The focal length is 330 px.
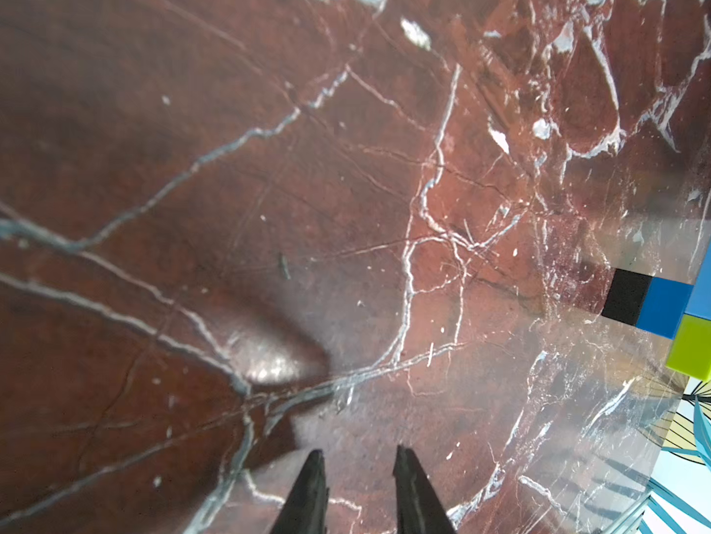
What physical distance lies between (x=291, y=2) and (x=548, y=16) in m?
0.103

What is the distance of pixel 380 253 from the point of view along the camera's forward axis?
0.335 feet

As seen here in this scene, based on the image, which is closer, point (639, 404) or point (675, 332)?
point (675, 332)

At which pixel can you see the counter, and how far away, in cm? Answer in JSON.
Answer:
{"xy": [144, 185], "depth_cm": 6.5}

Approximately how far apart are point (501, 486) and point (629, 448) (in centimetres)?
31.1

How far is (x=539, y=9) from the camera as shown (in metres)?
0.118

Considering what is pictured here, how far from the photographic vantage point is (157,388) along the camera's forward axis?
7.5cm

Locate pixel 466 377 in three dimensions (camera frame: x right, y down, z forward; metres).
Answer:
(0.050, 0.046, 0.146)

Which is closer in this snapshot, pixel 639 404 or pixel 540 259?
pixel 540 259

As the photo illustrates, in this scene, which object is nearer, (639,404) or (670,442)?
(639,404)

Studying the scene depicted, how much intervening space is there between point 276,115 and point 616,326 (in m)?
0.286

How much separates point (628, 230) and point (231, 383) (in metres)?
0.255

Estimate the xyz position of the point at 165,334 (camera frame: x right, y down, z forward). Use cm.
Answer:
(-4.2, 1.4, 7.3)

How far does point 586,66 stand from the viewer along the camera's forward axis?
14.3 cm

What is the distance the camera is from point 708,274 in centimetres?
18.1

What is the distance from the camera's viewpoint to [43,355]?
0.062m

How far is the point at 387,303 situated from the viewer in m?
0.109

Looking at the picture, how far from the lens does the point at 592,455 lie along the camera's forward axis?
29.6 cm
